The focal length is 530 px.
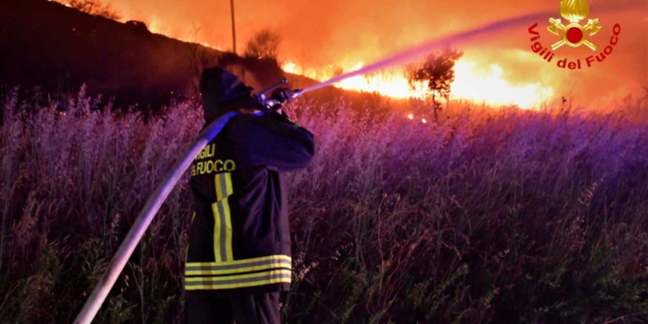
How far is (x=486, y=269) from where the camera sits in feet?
13.1

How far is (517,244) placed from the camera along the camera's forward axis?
14.3ft

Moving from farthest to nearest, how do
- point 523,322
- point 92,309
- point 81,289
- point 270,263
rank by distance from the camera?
point 523,322 → point 81,289 → point 270,263 → point 92,309

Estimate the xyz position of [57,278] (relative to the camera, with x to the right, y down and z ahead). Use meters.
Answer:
(-1.55, 0.68, 3.07)

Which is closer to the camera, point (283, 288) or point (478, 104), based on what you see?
point (283, 288)

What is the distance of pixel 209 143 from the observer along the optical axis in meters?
2.35

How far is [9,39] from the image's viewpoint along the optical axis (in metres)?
15.5

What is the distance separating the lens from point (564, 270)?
398cm

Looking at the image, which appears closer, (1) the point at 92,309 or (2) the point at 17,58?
(1) the point at 92,309

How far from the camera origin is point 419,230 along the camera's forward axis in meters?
4.09

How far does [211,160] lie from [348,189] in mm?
2367

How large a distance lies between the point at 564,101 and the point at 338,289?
218 inches

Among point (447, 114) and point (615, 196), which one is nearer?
point (615, 196)

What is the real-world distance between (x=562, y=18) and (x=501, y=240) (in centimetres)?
457

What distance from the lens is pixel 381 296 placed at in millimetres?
3641

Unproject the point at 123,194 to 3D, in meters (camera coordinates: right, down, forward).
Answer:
(-1.46, 0.24, 3.84)

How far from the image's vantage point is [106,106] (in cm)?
521

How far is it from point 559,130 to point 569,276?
299cm

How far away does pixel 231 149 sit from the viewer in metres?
2.23

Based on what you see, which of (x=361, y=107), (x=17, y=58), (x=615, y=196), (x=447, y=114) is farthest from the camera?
(x=17, y=58)

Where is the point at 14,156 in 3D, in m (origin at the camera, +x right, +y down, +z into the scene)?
(-2.36, -0.04, 4.02)

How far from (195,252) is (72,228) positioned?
71.4 inches

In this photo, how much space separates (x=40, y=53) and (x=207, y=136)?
16395 millimetres
